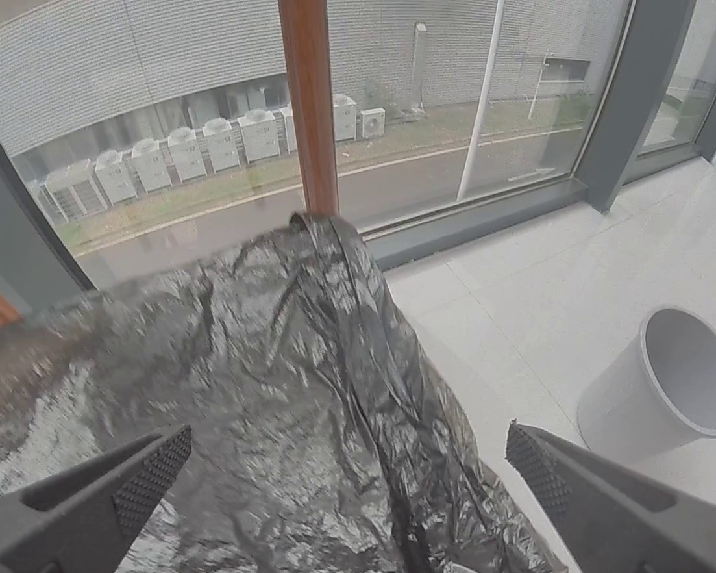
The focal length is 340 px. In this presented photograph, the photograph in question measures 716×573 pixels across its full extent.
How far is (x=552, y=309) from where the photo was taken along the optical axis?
706 millimetres

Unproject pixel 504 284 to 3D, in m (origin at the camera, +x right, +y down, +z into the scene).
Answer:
(0.339, -0.003, 0.747)

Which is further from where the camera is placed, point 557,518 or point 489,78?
point 489,78

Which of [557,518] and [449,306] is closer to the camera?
[557,518]

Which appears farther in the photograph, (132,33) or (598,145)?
(598,145)

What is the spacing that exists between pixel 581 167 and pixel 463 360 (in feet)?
2.642

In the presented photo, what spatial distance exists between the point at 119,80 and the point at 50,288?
1.166ft

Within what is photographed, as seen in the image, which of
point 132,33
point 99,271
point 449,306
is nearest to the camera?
point 132,33

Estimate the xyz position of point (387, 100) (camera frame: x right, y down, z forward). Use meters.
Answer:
(0.053, -0.317, 0.528)

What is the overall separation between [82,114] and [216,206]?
0.253 m

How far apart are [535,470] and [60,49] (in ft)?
1.797

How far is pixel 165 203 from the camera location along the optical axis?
1.557 ft

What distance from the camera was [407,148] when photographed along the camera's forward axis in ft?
2.043

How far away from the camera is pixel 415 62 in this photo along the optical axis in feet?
1.629

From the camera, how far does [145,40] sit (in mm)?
302

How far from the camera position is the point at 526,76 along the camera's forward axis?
0.618 metres

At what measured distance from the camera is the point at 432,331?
26.27 inches

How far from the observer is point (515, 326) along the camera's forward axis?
2.223 feet

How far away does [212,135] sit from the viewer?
0.438m

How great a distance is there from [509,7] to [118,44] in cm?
65.0

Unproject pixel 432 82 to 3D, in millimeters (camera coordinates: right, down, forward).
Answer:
(139, -363, 540)

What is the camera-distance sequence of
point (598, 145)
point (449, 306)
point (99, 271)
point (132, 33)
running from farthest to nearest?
point (598, 145) > point (449, 306) > point (99, 271) > point (132, 33)

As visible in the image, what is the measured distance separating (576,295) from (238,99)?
0.812 meters
